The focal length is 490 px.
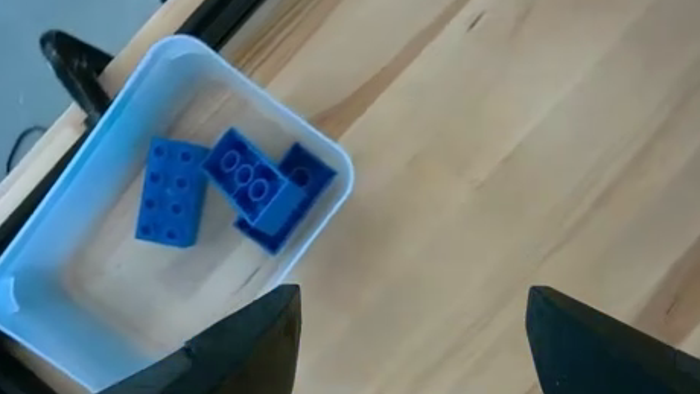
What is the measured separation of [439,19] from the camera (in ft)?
1.070

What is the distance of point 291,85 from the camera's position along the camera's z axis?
0.329 meters

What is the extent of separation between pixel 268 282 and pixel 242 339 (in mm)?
257

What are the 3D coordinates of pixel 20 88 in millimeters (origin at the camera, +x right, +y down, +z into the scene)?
(-794, -259, 1243)

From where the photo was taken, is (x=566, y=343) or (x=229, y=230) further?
(x=229, y=230)

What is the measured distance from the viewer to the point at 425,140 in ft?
1.074

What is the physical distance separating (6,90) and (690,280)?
1440mm

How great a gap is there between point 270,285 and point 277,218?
66mm

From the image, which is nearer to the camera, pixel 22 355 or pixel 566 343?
pixel 566 343

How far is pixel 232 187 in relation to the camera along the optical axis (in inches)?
11.97

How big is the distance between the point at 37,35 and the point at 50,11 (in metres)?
0.067

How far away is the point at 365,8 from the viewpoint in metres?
0.327

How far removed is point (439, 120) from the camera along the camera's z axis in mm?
327

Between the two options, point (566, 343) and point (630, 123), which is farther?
point (630, 123)

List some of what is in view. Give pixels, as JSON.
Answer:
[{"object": "clear bin", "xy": [32, 276]}]

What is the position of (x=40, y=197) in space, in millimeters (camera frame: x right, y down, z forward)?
(-191, 0, 314)

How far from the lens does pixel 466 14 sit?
326 millimetres

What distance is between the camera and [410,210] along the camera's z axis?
32.8cm
